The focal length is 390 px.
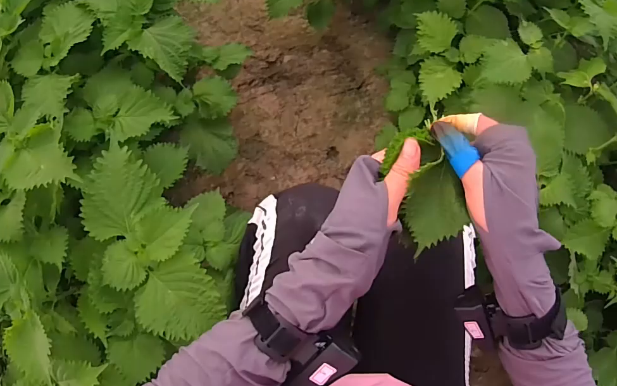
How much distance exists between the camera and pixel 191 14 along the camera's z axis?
899 millimetres

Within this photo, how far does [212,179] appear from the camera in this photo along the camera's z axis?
2.688 ft

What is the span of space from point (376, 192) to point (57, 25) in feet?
1.60

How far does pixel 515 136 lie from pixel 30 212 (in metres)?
0.51

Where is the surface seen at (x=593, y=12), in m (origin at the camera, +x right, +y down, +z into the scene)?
(0.408, -0.276, 0.411)

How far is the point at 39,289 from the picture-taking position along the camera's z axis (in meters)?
0.34

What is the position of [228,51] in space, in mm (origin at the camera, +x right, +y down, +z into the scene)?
(-150, -265, 687)

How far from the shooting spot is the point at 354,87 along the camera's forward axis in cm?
88.2

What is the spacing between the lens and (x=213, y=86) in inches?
24.33

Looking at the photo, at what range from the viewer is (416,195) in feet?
1.04

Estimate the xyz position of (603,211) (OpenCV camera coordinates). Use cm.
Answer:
(36.9, 1.5, 38.7)

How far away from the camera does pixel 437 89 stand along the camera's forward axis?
561mm

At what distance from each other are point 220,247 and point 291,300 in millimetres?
249

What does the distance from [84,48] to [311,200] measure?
498 millimetres

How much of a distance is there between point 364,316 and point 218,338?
24.6cm

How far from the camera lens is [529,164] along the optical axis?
27.5 cm

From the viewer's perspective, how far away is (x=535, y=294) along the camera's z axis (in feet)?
0.88
